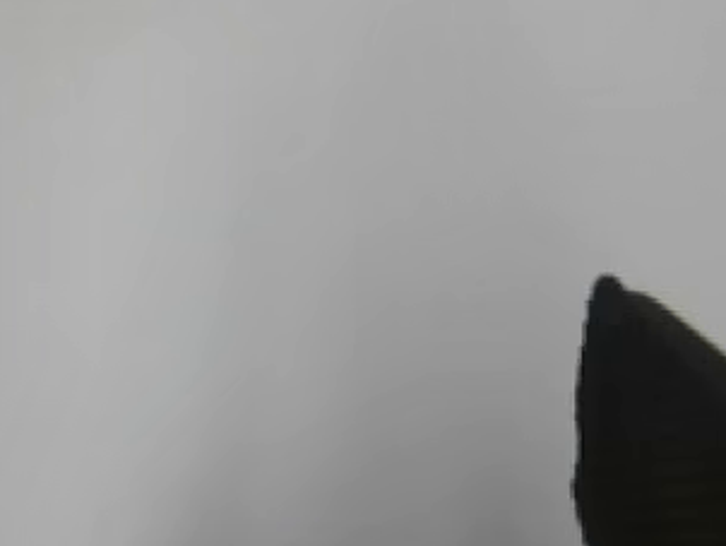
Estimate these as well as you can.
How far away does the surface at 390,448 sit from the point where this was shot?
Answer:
The camera is 0.348 metres from the surface at 390,448.
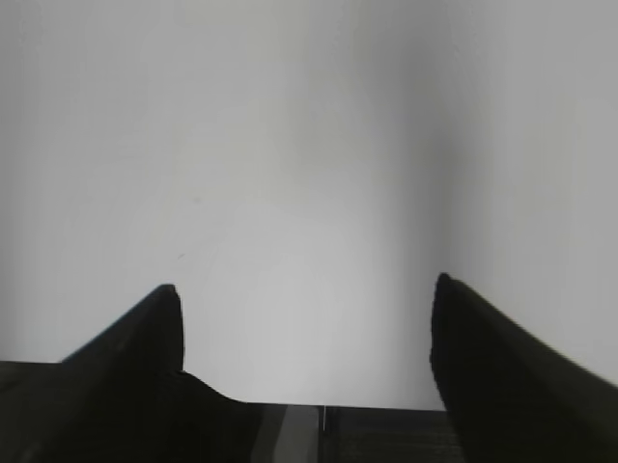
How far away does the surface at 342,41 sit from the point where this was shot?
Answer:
The camera is 0.361 metres from the surface at 342,41.
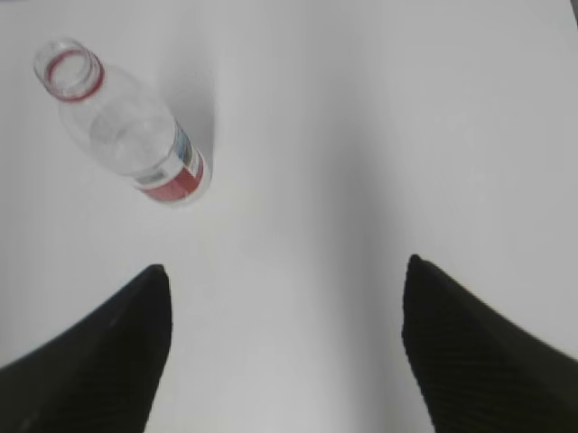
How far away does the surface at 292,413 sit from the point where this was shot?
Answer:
The camera is 0.387 metres from the surface at 292,413.
